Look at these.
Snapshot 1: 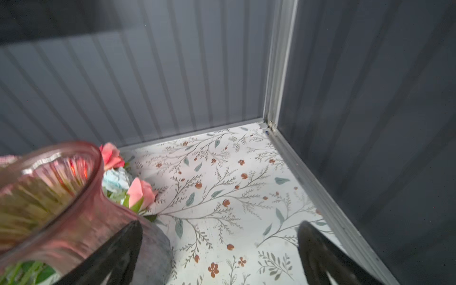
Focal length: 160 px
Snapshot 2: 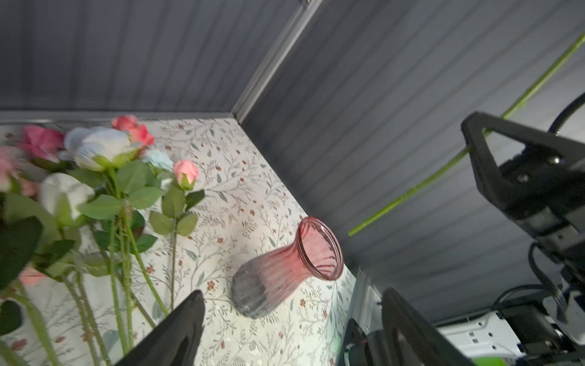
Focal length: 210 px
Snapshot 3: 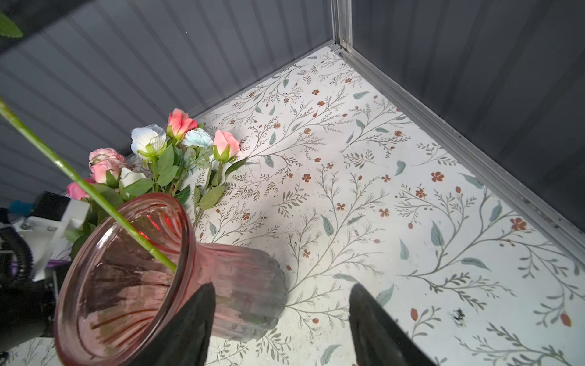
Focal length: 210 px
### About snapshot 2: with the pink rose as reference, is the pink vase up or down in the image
Down.

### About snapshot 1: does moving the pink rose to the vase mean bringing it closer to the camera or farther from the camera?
Closer.

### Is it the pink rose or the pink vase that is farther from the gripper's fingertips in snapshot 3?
The pink rose.

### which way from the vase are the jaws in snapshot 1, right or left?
Right.

